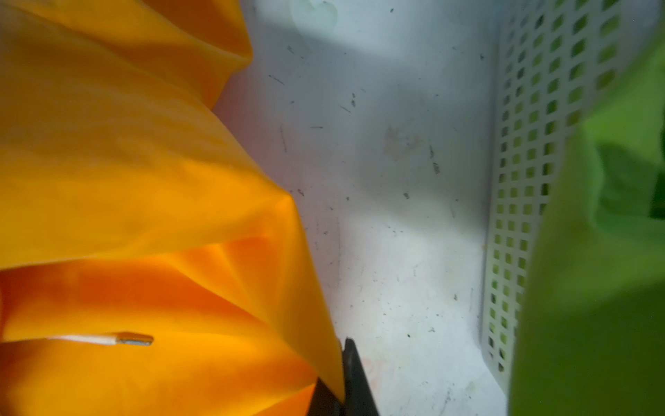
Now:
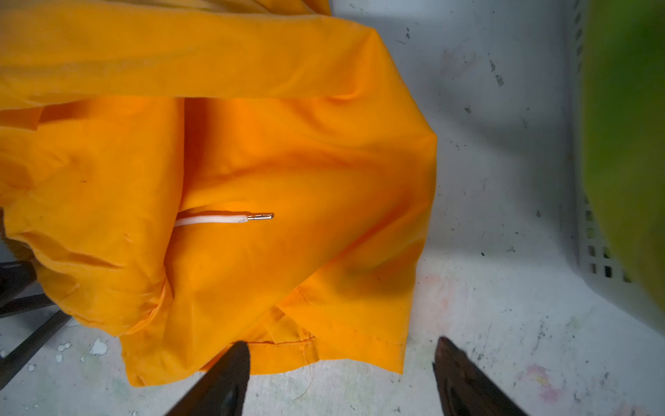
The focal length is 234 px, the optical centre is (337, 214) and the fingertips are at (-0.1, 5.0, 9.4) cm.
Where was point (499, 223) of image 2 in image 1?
[425, 306]
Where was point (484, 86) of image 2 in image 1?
[422, 173]
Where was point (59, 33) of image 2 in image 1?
out of view
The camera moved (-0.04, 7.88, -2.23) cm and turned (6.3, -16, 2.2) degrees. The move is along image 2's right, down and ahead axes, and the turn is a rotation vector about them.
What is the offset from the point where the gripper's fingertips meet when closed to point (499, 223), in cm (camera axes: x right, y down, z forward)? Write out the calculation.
Match in image 1: (425, 306)
Lens distortion: small
Without the rotation = (425, 306) rotated by (-6.3, 16, -2.2) degrees = (524, 351)
Parallax in y = 351 - 223 = 128 px
Pixels from centre = 351 - 214 = 137 px
Depth = (focal length × move down - pixels from centre × move ahead) / parallax = (234 × 7.88 - 137 × (-2.23)) / 128 = (1843.92 - (-305.51)) / 128 = 2149.43 / 128 = 16.8 cm
Right of the camera = (x - centre x) × depth / focal length = (499 - 337) × 16.8 / 234 = 11.6 cm
Down from the camera = (y - centre y) × depth / focal length = (223 - 214) × 16.8 / 234 = 0.6 cm
Offset = (right, down, depth) - fingertips = (11.6, 0.6, 16.8) - (-0.1, 5.0, 9.4) = (11.7, -4.4, 7.4) cm
Between the fingers? no
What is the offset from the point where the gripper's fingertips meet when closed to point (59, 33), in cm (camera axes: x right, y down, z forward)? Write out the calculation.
Match in image 1: out of view, so can't triangulate
Depth ≈ 10.4 cm
Right of the camera ≈ -12.3 cm
Down from the camera ≈ -7.5 cm
Offset = (right, down, depth) - fingertips = (-12.3, -7.5, 10.4) - (-0.1, 5.0, 9.4) = (-12.2, -12.5, 1.0) cm
Between the fingers? no
